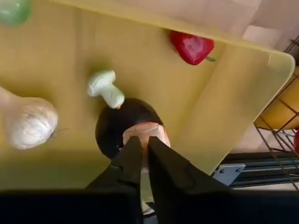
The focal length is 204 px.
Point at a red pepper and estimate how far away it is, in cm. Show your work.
Position in the image: (192, 46)
Edges: (173, 45), (208, 53)
Size in pixels = √((208 - 173)² + (53 - 45)²) = 36 px
True size ≈ 3.2 cm
Depth = focal length · true size / size in pixels = 204 · 3.2 / 36 = 18.1 cm
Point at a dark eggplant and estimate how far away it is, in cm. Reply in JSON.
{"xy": [116, 124], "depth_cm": 19.8}
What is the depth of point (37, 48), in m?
0.17
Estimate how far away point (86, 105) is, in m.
0.22
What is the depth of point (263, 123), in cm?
23.1
